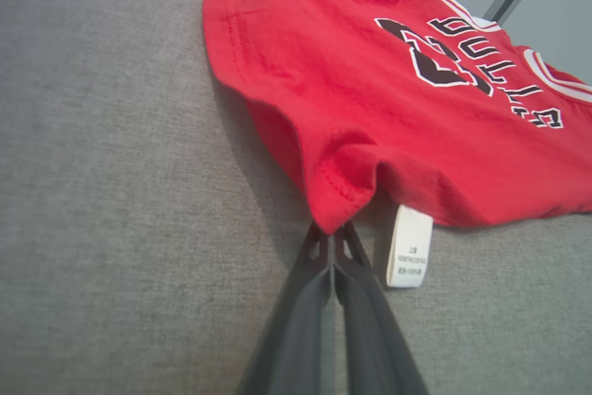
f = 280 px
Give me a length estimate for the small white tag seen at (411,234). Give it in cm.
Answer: around 3.4 centimeters
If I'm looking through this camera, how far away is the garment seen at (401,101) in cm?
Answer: around 16.5 centimeters
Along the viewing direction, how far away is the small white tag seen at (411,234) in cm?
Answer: around 11.9 centimeters
